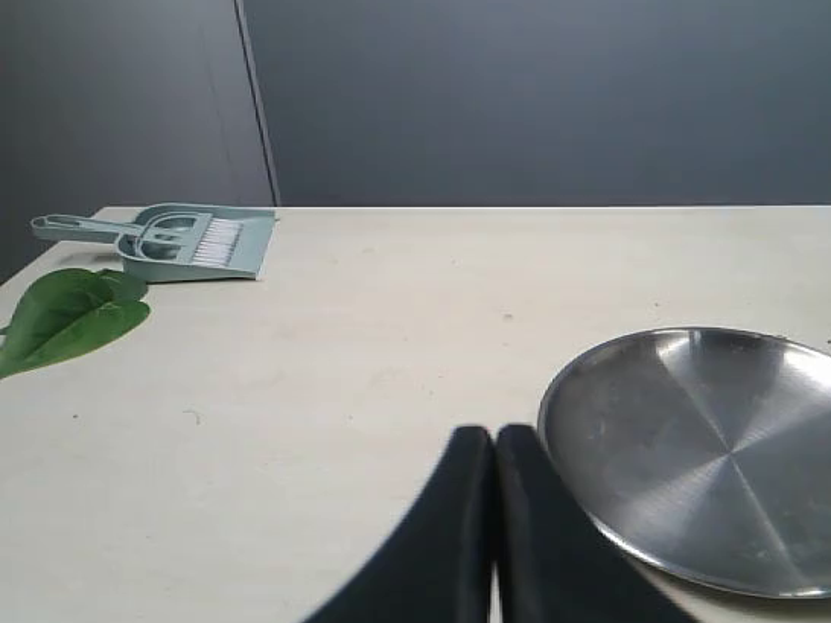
The steel plate at 748,462, left or right of the fingertips, and how much?
Right 13.7 cm.

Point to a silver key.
This image doesn't seem to have a silver key in it.

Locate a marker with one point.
I'd need a view that shows the marker, and this one doesn't.

